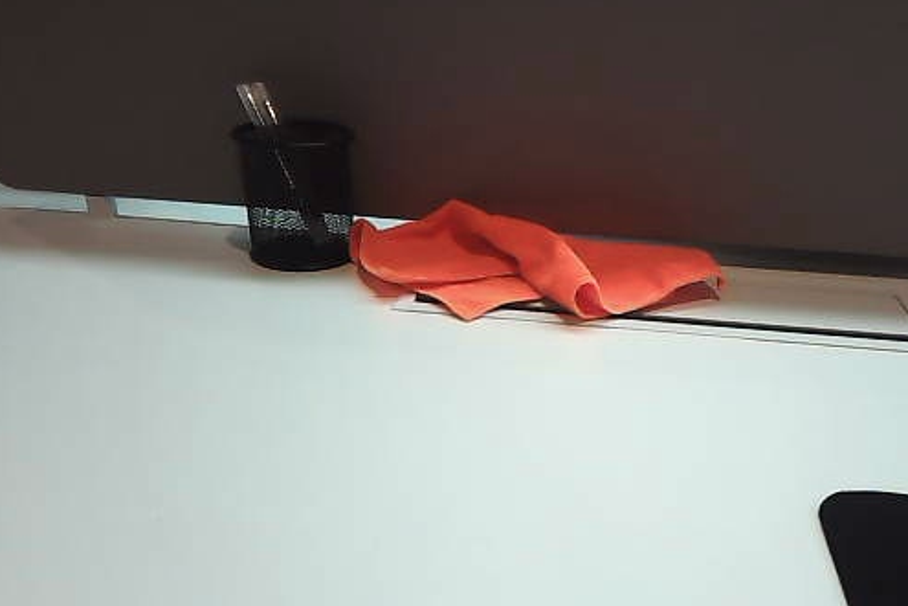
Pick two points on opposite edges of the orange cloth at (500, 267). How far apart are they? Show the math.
Physical size ~ 26.5 cm
Edge pixels: (350, 237), (675, 303)
Apparent size = sqrt((675 - 350)**2 + (303 - 237)**2) = 332 px
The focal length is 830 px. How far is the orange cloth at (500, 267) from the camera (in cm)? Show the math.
Depth = focal length * physical size / apparent size = 830 * 26.5 / 332 = 66.2 cm
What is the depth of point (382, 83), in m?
0.667
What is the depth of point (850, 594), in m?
0.355
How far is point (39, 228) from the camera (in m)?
0.725
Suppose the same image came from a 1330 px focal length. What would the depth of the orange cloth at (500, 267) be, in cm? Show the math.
Depth = focal length * physical size / apparent size = 1330 * 26.5 / 332 = 106.2 cm
